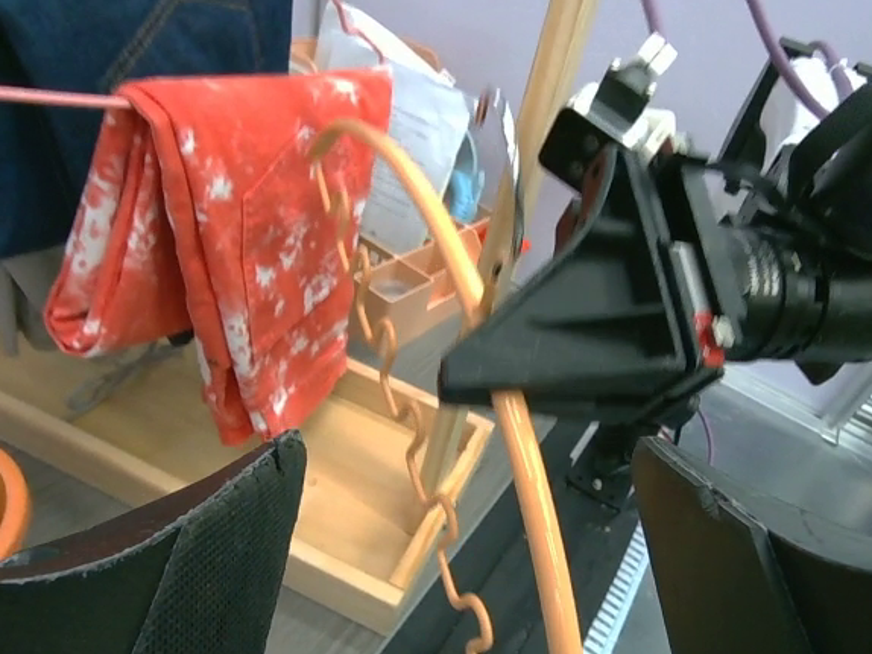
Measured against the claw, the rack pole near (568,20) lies right.
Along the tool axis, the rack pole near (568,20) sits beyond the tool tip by 24cm.
